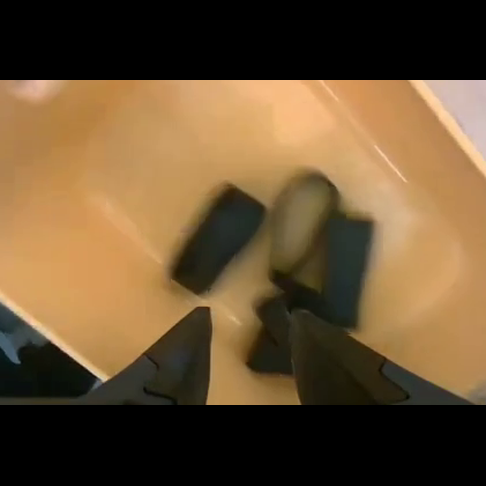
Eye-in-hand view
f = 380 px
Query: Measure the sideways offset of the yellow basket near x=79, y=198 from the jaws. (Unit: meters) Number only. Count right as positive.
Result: -0.077
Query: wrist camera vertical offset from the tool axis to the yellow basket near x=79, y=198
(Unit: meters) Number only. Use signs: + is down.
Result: -0.020
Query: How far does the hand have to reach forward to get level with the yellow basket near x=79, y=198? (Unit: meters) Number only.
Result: 0.079
